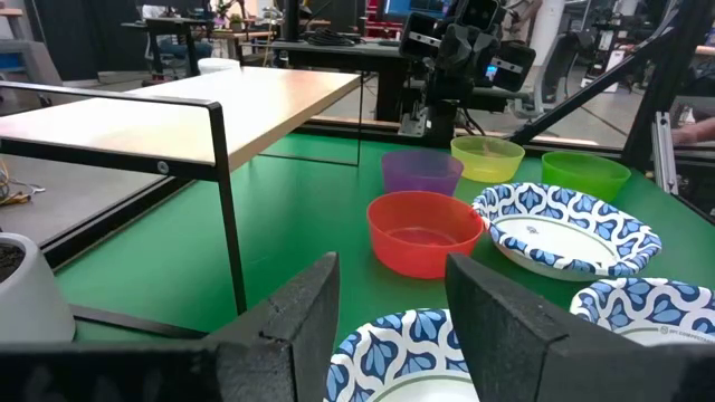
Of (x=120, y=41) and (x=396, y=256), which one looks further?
(x=120, y=41)

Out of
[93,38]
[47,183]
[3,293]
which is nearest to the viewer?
[3,293]

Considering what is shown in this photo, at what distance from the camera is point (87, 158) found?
219mm

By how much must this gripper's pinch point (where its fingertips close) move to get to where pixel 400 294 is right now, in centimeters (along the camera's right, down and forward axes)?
(2.8, 6.6, 23.4)

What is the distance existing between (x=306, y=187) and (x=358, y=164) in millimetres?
120

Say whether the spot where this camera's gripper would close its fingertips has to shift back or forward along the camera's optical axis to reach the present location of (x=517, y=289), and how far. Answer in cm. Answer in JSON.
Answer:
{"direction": "back", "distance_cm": 3.0}

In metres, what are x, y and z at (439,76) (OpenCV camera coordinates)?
(0.145, -0.236, 0.663)

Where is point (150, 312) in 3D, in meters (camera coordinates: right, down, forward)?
(-0.185, 0.094, 0.315)

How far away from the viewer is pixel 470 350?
0.087 metres

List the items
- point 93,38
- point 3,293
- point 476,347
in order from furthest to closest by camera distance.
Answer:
point 93,38 → point 3,293 → point 476,347

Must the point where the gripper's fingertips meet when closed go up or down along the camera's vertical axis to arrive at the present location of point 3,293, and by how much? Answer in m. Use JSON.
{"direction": "down", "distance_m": 0.031}

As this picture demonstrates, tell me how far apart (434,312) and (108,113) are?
30.1 centimetres

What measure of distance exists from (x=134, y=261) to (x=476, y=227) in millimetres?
357

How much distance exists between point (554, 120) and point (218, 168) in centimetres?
66.0

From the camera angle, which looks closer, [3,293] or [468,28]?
[3,293]

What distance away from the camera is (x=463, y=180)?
1.913 ft

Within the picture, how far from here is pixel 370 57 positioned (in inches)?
43.11

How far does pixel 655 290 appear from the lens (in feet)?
0.967

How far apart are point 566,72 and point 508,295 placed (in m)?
4.153

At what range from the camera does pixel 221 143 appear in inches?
7.82

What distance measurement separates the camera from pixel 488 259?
15.48 inches

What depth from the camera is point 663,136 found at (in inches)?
24.24

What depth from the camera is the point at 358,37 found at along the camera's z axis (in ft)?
4.272

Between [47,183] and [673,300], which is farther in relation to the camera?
[47,183]

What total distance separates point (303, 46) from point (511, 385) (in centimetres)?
120.4

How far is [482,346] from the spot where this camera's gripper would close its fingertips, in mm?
35

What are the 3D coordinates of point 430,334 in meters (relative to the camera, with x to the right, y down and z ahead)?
(0.048, 0.090, 0.250)
